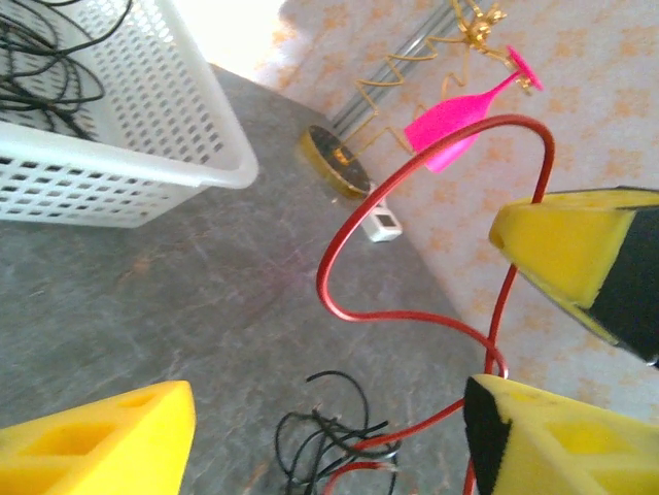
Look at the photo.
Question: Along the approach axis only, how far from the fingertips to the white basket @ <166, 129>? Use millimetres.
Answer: Approx. 265 mm

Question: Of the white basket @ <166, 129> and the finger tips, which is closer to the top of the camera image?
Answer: The white basket @ <166, 129>

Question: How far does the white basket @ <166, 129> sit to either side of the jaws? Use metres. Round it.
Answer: Left: 0.13 m

